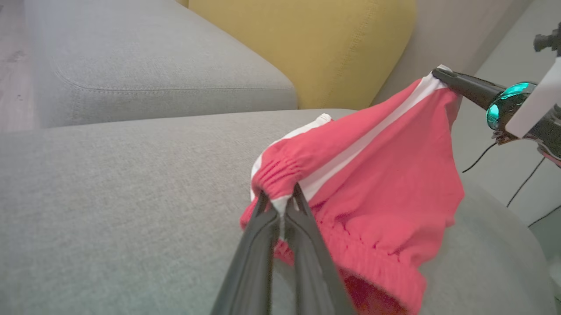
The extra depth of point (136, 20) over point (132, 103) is one hundred ninety millimetres.
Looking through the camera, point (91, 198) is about one hundred forty-eight millimetres away.
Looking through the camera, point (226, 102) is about four hundred ninety-four millimetres away.
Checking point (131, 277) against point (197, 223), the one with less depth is point (131, 277).
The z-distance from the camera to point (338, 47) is five hundred eighty-two millimetres.
